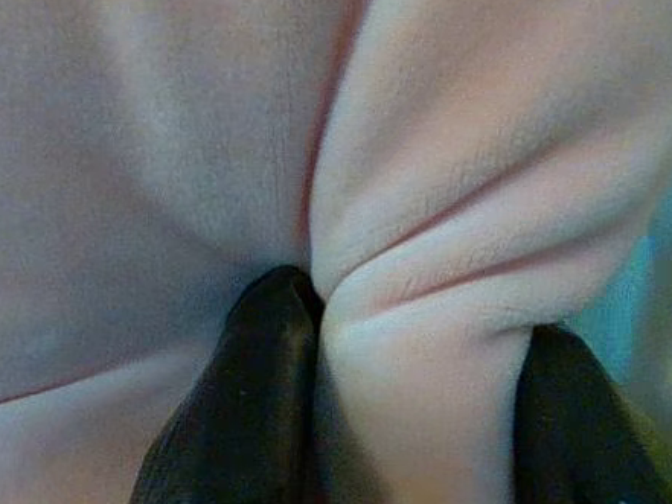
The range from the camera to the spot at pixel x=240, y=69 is 67 millimeters.
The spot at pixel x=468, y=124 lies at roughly 66 millimeters from the camera.
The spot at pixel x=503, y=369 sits 74 millimeters from the camera.
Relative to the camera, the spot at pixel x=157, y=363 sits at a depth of 91 millimeters.
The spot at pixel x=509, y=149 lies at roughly 66 millimeters from the camera.
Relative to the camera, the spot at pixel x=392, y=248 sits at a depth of 76 millimeters.
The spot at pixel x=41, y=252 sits 76 millimeters from the camera.
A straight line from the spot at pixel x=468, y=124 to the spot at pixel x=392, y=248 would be 18 millimeters long.
